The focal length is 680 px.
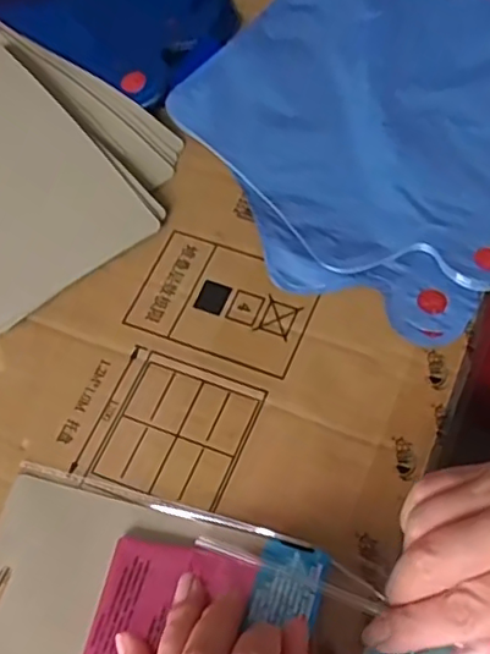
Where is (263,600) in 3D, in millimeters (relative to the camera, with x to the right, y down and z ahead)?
(8, 115, 274)

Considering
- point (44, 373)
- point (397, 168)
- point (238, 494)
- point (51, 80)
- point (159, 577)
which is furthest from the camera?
point (51, 80)

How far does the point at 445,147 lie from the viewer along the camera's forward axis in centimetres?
41.0

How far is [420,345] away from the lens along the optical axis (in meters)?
0.349

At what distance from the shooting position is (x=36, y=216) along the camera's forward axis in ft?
1.295

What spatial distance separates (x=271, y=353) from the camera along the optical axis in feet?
1.149

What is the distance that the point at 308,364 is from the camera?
0.347 meters

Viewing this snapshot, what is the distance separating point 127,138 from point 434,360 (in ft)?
0.721

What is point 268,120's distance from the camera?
43.3cm

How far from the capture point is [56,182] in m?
0.405

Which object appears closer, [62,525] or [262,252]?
[62,525]

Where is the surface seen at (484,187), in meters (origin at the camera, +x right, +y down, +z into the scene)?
(0.134, -0.075, 0.396)

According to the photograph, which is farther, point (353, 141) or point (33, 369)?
point (353, 141)

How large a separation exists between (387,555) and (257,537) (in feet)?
0.193

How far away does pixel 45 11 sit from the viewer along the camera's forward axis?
1.891ft

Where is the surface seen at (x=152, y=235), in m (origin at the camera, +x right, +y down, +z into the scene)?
(-0.051, -0.048, 0.391)

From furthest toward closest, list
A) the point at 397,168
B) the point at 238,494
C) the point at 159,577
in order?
1. the point at 397,168
2. the point at 238,494
3. the point at 159,577

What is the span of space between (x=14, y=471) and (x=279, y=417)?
0.129m

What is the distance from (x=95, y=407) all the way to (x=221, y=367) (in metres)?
0.066

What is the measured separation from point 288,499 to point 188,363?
0.087 meters

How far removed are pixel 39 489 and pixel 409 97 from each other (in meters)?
0.312

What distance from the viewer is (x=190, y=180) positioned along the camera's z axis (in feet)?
1.356

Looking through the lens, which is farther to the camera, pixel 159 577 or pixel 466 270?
pixel 466 270
